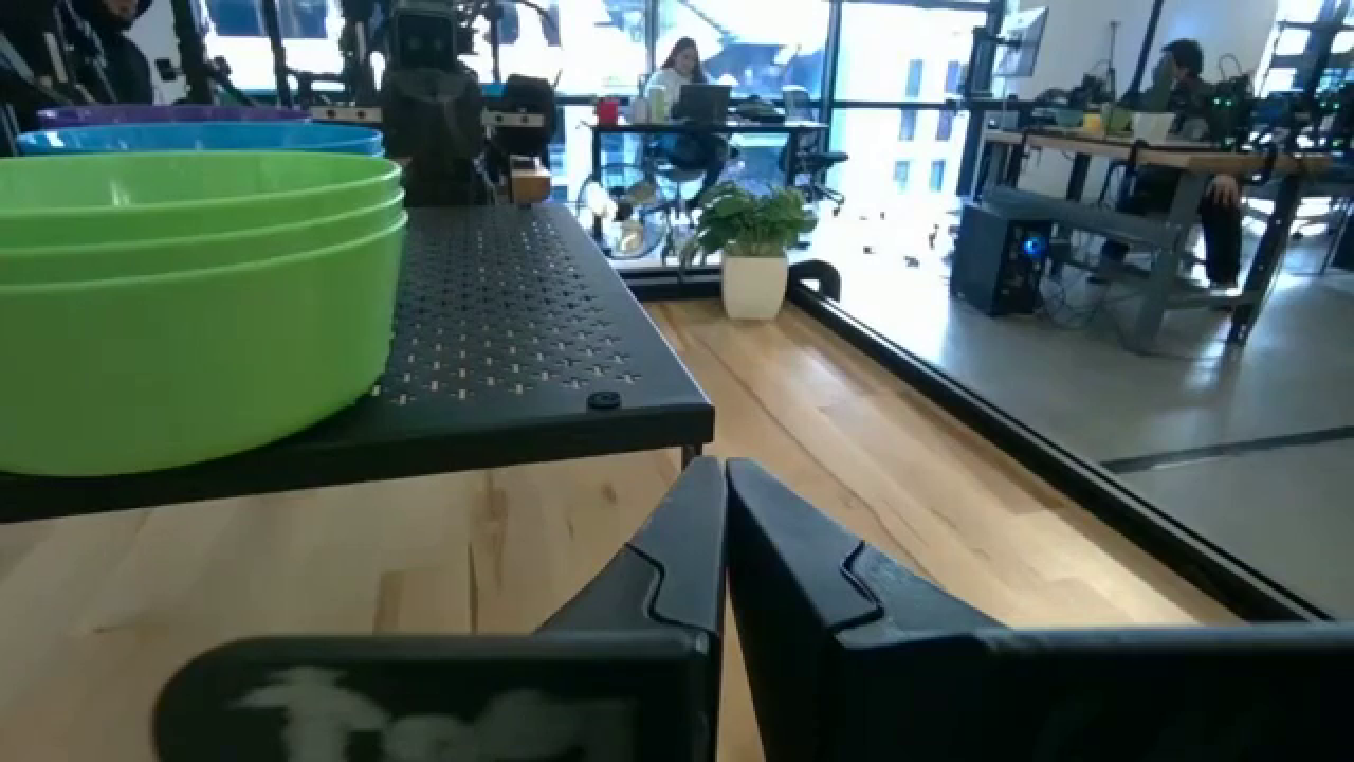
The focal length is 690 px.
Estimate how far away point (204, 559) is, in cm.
35.1
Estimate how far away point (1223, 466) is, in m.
2.16
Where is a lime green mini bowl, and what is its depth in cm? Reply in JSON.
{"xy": [180, 367], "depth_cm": 13.5}
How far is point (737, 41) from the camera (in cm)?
433.6
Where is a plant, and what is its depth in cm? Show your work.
Pixel: (754, 221)
Opposite edges: (700, 217), (814, 223)
Size in the image = sqrt((814 - 700)^2 + (223 - 217)^2) = 114 px
Physical size: about 11.2 cm
Distance = focal length * physical size / size in the image = 690 * 11.2 / 114 = 67.8 cm
